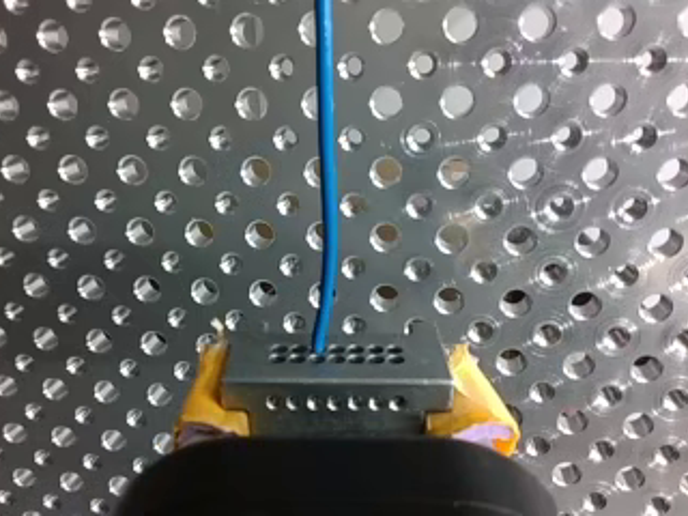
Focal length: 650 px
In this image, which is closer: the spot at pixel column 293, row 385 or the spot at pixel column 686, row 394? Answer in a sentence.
The nearer to the camera, of the spot at pixel column 293, row 385 and the spot at pixel column 686, row 394, is the spot at pixel column 293, row 385.
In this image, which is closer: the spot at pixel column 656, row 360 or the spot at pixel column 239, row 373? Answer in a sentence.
The nearer to the camera, of the spot at pixel column 656, row 360 and the spot at pixel column 239, row 373, is the spot at pixel column 239, row 373.
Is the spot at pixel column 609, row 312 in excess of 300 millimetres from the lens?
No.
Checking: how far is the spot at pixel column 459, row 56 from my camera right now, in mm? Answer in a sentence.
The z-distance from the camera to the spot at pixel column 459, row 56 is 182 millimetres.
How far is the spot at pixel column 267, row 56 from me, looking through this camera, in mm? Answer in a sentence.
The spot at pixel column 267, row 56 is at a depth of 189 millimetres.
